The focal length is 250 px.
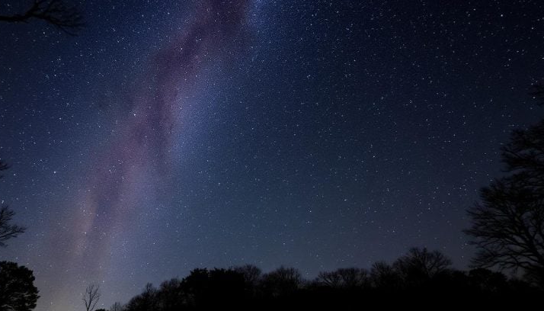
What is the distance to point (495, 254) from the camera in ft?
45.9

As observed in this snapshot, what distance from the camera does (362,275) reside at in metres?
47.3

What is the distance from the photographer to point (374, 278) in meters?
43.6

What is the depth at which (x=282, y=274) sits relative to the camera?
4969 centimetres

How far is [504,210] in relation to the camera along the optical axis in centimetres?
1392

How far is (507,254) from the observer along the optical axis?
13944 mm
